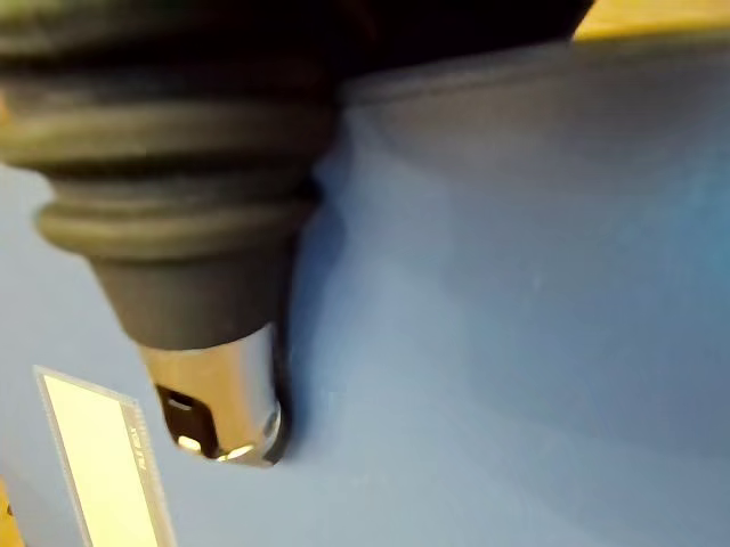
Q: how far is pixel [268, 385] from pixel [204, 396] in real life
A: 16 mm.
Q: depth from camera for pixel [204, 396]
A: 88 mm.
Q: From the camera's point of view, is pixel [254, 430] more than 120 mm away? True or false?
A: False.
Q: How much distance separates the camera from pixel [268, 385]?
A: 94 mm.
